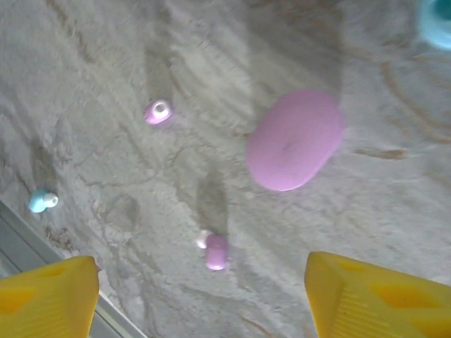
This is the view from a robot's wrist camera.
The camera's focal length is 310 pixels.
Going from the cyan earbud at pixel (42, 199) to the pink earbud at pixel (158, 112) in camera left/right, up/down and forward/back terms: 11.0 cm to the right, 6.9 cm up and 6.1 cm back.
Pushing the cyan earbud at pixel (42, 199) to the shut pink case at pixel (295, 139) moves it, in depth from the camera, closer
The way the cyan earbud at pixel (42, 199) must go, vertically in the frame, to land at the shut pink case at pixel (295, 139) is up.
